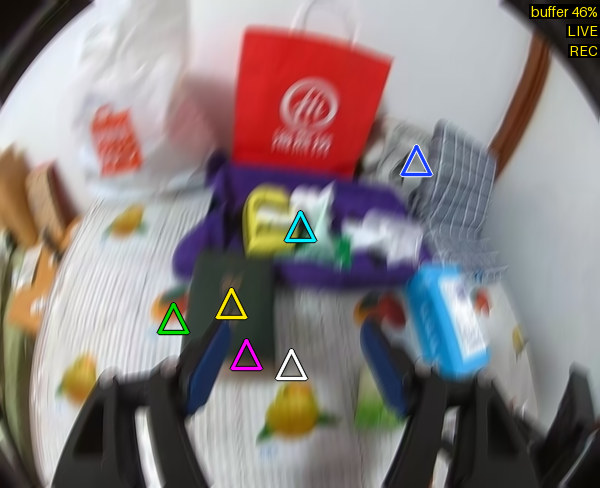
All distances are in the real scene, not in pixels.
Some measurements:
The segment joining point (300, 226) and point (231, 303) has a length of 16.1 centimeters.
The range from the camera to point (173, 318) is 22.7 centimeters.
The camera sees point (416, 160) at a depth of 37.7 centimeters.
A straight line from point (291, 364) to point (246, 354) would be 7.9 centimeters long.
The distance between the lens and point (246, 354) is 16.7 centimeters.
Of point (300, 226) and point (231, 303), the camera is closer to point (231, 303).
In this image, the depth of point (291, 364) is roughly 22.8 centimeters.
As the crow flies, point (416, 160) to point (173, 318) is 48.0 centimeters.
